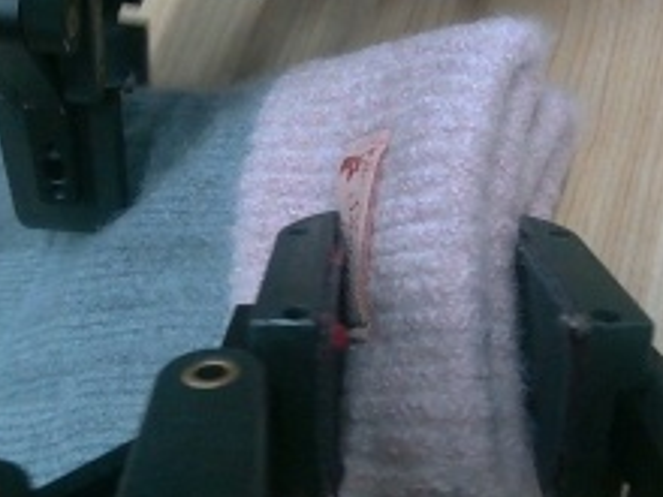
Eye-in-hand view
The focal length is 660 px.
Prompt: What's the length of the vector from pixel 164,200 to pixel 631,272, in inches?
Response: 4.1

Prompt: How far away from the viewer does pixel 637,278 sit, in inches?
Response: 4.3

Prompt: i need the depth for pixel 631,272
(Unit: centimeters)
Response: 11.1

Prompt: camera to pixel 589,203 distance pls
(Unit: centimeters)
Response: 11.8

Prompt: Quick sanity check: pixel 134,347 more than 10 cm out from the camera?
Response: yes

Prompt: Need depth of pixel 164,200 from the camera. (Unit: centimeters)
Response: 15.7

